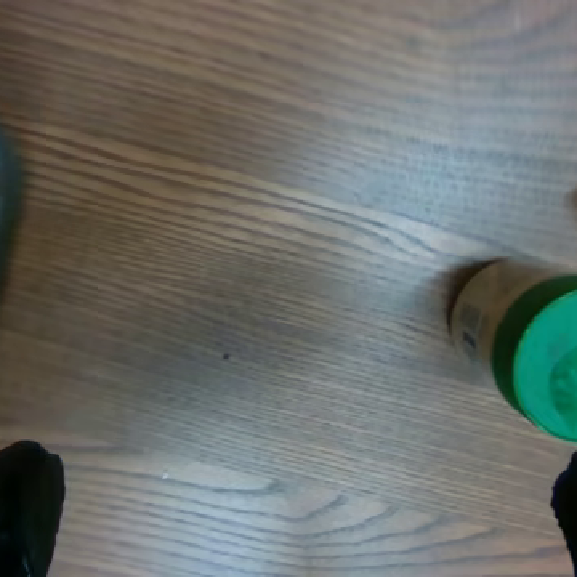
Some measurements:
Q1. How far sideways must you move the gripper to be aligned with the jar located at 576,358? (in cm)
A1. Right 10.7 centimeters.

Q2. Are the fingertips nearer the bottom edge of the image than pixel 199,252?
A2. Yes.

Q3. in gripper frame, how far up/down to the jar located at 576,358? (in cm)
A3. Down 4.2 centimeters.

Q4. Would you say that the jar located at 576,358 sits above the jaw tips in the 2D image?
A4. Yes.

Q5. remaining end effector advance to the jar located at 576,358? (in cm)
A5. 10.1 centimeters.

